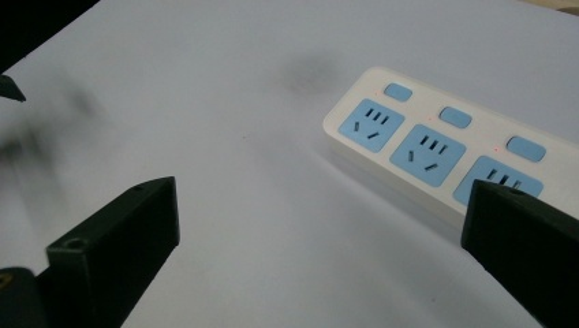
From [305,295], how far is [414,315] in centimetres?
6.6

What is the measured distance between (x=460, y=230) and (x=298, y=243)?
0.105 metres

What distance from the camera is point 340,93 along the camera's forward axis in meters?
0.257

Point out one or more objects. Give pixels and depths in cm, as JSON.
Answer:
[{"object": "power strip", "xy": [443, 153], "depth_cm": 18.2}]

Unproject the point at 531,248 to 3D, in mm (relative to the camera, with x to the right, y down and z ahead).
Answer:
(57, 20, 69)

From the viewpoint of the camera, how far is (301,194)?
226 millimetres

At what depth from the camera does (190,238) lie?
237 mm

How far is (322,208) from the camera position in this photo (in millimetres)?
217

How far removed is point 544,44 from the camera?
0.226m

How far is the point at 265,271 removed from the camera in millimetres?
208

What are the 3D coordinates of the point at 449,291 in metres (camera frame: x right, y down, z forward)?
(0.094, 0.075, 0.172)

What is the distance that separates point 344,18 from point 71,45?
398mm

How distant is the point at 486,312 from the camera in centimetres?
16.3

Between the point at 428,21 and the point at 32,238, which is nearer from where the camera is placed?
the point at 428,21

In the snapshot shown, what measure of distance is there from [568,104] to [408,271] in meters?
0.160

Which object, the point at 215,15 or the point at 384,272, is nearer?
the point at 384,272

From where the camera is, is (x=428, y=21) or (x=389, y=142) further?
(x=428, y=21)

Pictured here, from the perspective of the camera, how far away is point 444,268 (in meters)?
0.178
